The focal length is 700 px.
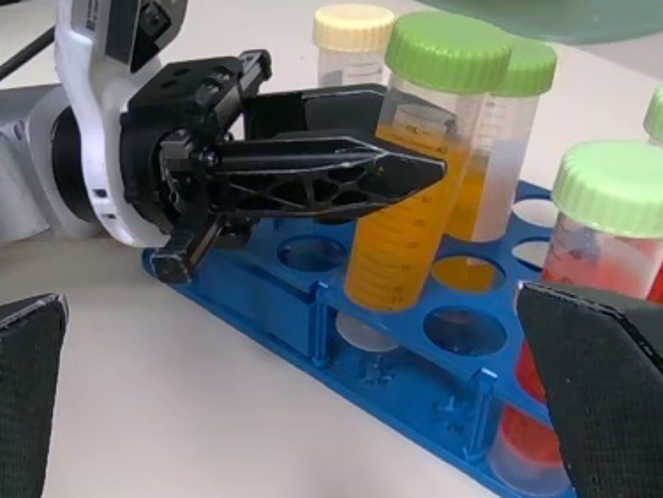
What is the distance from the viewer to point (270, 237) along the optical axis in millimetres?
287

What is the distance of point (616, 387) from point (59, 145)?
21.6cm

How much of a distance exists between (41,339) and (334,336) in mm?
189

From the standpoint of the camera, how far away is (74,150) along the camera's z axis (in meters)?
0.24

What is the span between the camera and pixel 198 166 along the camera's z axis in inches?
8.75

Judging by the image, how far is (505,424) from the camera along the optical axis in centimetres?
22.5

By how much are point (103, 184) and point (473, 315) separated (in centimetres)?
13.6

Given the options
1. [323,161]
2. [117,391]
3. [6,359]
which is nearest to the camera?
[6,359]

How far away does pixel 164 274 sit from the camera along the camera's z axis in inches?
8.66

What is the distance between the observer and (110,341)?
0.29 meters

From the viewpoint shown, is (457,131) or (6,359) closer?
(6,359)

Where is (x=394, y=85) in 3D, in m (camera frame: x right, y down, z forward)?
(0.019, -0.052, 0.231)

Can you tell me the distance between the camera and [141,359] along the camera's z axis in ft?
0.93

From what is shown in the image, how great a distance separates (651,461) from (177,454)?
0.646 feet

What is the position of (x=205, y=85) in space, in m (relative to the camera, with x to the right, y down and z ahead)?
(-0.045, -0.058, 0.246)

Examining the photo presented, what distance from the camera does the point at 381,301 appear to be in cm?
24.9

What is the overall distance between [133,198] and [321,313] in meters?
0.08

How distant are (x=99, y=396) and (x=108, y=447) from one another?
28mm

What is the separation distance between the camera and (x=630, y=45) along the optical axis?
663 millimetres

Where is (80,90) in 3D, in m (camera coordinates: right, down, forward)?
(-0.078, -0.050, 0.213)

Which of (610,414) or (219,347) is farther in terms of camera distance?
(219,347)

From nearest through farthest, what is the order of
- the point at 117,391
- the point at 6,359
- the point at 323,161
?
1. the point at 6,359
2. the point at 323,161
3. the point at 117,391

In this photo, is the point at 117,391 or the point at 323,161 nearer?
the point at 323,161
